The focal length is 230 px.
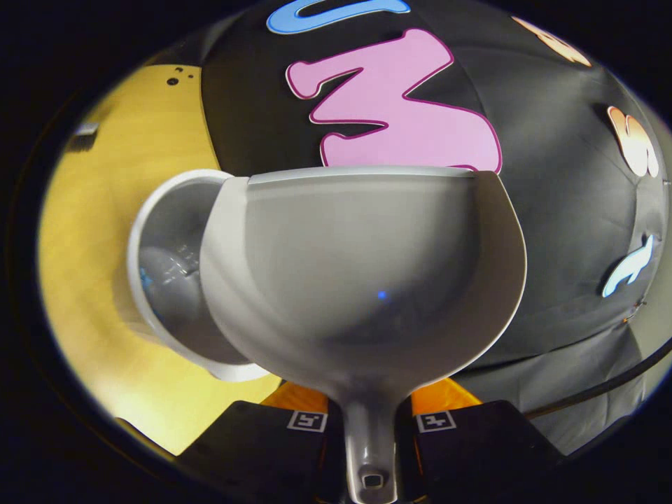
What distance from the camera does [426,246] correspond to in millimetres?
142

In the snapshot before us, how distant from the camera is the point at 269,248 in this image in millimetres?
154

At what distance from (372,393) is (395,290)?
0.077 meters

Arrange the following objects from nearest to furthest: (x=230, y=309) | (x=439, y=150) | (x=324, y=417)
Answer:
(x=324, y=417) < (x=230, y=309) < (x=439, y=150)

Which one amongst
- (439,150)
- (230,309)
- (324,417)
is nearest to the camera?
(324,417)

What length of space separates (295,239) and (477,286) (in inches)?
5.09

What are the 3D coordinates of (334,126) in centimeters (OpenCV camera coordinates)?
(-1.0, -25.0, 33.8)

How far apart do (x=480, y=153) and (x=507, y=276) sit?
0.924 ft

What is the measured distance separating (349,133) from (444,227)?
11.49 inches

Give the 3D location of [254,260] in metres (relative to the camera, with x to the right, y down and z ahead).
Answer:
(-0.058, 0.006, 0.152)

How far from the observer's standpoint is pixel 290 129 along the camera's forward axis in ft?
1.223

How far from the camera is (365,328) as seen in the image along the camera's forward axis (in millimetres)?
136

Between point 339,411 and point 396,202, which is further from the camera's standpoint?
point 396,202

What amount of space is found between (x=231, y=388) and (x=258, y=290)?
0.537 metres

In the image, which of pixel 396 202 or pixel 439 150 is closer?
pixel 396 202

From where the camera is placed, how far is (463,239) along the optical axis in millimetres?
140

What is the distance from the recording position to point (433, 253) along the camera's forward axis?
14.2cm

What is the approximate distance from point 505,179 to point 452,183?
0.851 ft

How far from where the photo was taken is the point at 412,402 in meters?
0.071

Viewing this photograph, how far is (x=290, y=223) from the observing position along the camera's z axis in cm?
15.4

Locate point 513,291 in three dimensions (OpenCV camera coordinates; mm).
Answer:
(101, 26, 97)

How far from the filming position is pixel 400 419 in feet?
0.206

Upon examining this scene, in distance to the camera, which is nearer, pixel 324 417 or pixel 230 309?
pixel 324 417
